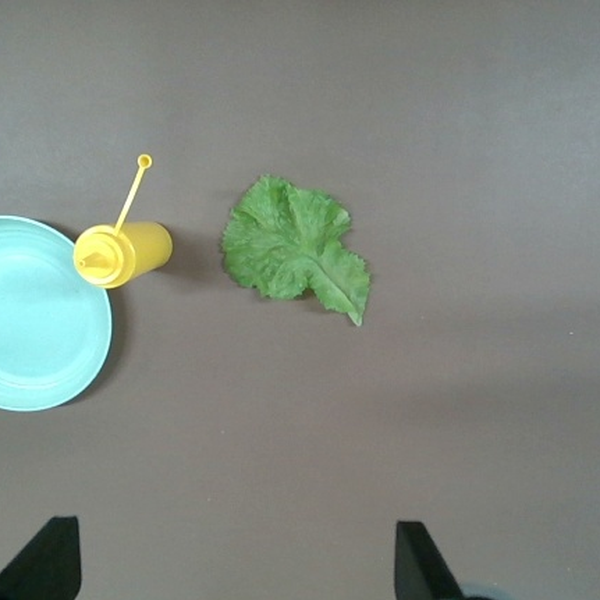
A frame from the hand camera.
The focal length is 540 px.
Is the leaf leftward or rightward of the gripper?
Answer:
Right
how far ahead along the gripper direction is the leaf
Answer:
About 38.3 cm
How much up or down, in gripper terms, separates the jaws' aim from the leaf?
Answer:
10.4 cm up
